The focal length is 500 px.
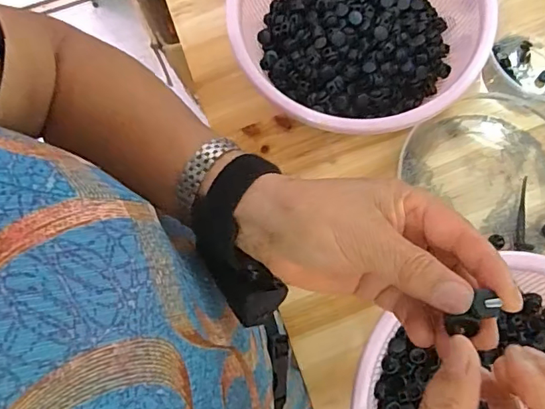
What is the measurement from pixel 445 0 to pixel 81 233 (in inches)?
22.30

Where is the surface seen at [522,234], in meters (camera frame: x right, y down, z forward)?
(0.279, 0.034, 0.531)

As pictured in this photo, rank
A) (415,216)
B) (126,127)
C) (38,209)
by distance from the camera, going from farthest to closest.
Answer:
(126,127) > (415,216) > (38,209)

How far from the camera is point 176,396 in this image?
244 millimetres

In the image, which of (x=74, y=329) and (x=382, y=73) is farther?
(x=382, y=73)

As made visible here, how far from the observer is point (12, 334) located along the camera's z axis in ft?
0.60

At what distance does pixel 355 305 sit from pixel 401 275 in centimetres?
31.4

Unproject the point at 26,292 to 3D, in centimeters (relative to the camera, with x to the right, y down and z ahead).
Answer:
(-8.5, 3.1, 19.0)

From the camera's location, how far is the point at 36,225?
20.2cm

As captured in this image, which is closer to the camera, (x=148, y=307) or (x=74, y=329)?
(x=74, y=329)

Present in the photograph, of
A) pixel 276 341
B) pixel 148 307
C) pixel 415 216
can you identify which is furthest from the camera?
pixel 276 341

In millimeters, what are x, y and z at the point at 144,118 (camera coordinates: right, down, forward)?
(-77, -54, 321)

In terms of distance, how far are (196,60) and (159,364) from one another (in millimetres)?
486

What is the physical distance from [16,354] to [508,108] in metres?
0.56

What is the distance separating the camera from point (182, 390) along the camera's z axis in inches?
9.88

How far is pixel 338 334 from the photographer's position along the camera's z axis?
1.777ft

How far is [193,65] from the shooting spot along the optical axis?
646mm

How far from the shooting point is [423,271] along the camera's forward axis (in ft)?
0.77

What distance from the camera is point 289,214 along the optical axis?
10.31 inches

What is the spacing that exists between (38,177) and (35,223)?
0.069 feet

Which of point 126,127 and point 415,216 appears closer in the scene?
point 415,216

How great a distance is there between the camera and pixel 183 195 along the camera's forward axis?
0.30 m

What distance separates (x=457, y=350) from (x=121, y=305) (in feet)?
0.47
